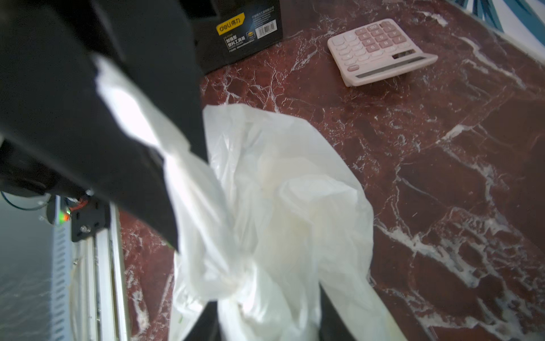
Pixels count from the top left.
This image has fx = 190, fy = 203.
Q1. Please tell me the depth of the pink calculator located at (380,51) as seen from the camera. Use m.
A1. 0.319 m.

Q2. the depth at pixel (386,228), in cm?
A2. 25.5 cm.

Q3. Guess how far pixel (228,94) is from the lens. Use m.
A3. 0.392 m.

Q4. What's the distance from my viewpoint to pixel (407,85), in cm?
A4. 31.5 cm.

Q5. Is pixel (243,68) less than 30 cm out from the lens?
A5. No.

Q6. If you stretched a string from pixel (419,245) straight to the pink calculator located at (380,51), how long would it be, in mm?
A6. 283 mm.

